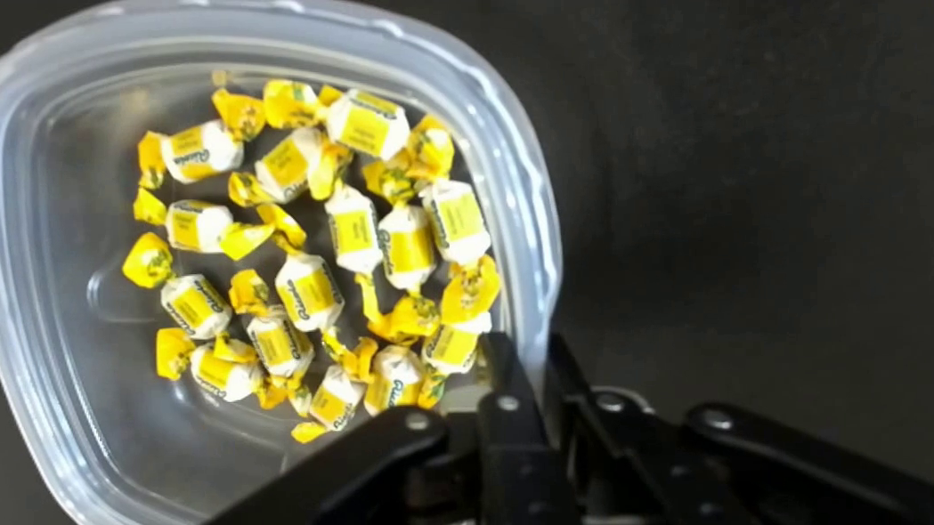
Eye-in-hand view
Q1. What size is the yellow-and-white candy along its longest edge? (Unit: inches) A rough figure will do.
A1. 1

Q2. Tell me the distance from the viewpoint to the yellow-and-white candy. (Unit: inches) A rough figure will do.
A2. 8

